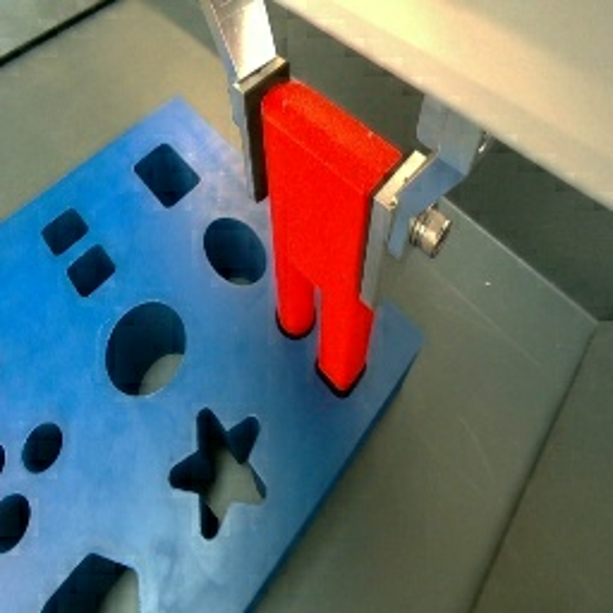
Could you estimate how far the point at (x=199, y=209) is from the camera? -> 24.1 cm
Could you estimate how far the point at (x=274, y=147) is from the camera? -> 12.8 cm
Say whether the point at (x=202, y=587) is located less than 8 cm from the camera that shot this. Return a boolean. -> false
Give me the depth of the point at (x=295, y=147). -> 11.9 cm
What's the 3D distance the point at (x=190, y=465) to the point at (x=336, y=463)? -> 7.2 cm
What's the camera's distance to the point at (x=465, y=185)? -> 30.0 cm
